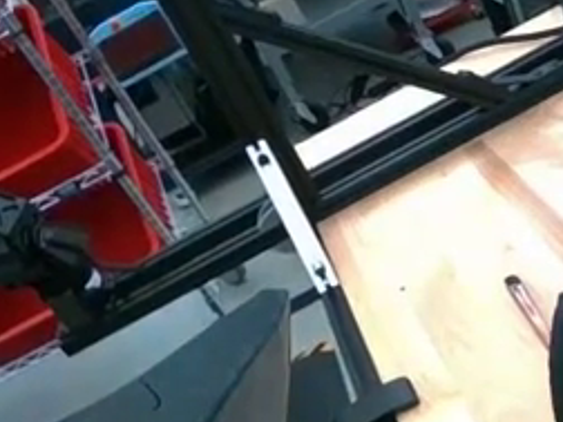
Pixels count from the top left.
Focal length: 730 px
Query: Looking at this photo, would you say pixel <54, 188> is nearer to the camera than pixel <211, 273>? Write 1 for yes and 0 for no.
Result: 0
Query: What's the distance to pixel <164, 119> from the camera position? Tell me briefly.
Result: Roughly 9.3 feet.
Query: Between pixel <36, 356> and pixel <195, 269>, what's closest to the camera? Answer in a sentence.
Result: It's pixel <195, 269>.
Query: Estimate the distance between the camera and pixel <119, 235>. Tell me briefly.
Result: Around 5.6 feet.
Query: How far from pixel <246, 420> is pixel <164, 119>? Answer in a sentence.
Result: I get 9.3 feet.
